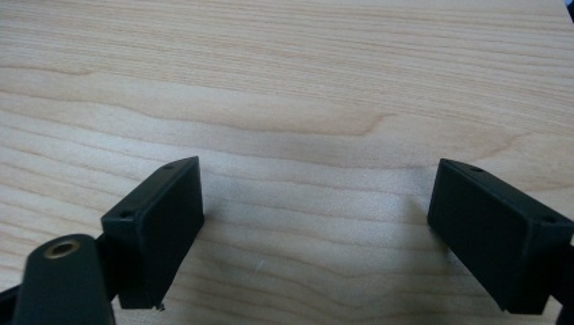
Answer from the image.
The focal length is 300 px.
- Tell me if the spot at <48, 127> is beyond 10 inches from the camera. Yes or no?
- No.
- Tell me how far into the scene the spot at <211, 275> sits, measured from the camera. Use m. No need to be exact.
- Roughly 0.10 meters.
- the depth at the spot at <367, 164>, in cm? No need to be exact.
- Depth: 11 centimeters.
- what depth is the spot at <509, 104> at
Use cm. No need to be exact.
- About 12 centimeters.
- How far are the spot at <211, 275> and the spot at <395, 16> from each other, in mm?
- That's roughly 148 millimeters.
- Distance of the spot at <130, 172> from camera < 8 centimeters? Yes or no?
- No.
